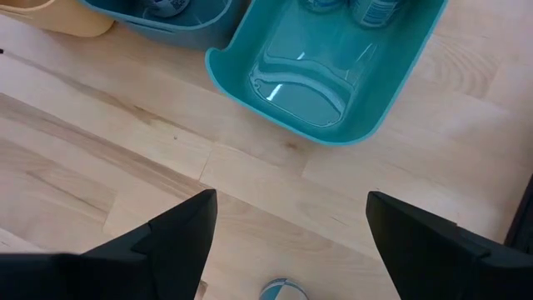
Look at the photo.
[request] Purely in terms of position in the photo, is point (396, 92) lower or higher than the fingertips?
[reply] higher
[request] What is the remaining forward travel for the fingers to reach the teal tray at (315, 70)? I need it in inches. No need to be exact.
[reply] 8 inches
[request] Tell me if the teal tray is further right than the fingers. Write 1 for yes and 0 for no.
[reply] 1
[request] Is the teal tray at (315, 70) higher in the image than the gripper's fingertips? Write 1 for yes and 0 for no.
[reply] 1
